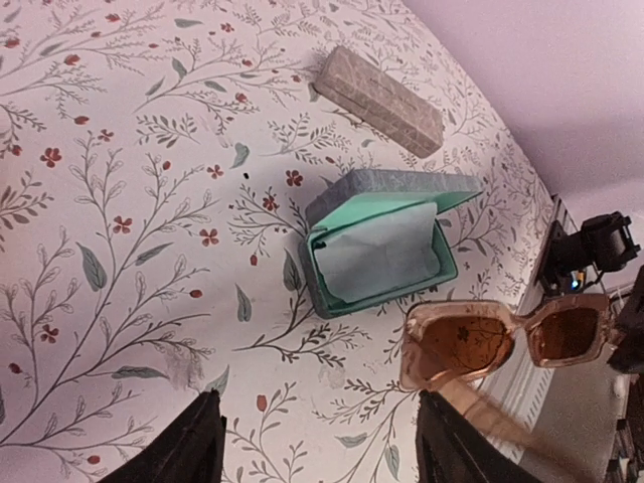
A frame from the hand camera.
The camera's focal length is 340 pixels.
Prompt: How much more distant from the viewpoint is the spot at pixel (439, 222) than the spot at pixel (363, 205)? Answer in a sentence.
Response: The additional distance from the camera to the spot at pixel (439, 222), beyond the spot at pixel (363, 205), is 0.094 m.

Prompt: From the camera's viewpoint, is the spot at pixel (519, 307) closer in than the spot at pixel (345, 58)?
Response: No.

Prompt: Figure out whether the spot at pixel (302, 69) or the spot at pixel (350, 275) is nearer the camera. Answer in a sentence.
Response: Of the spot at pixel (350, 275) and the spot at pixel (302, 69), the lower depth value goes to the spot at pixel (350, 275).

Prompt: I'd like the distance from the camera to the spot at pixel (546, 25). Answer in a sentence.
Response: From where the picture was taken, the spot at pixel (546, 25) is about 0.480 m away.

